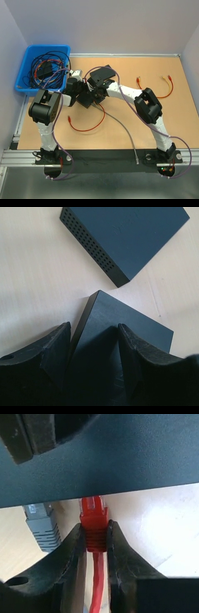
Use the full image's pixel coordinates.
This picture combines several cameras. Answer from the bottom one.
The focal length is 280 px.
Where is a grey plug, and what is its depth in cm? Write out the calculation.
Pixel: (41, 523)
Endpoints: (30, 531), (57, 523)
Span in the image = √((57 - 30)² + (531 - 523)²) = 28 px
Physical span ≈ 1.3 cm
Distance from the camera = focal length × physical span / span in the image = 280 × 1.3 / 28 = 13.0 cm
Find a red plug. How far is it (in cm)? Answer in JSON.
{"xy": [95, 523], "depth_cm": 13.5}
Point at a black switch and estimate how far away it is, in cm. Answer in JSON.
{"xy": [162, 427], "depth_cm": 10.5}
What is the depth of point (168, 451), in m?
0.11
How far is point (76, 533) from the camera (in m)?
0.12
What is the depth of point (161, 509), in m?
0.15
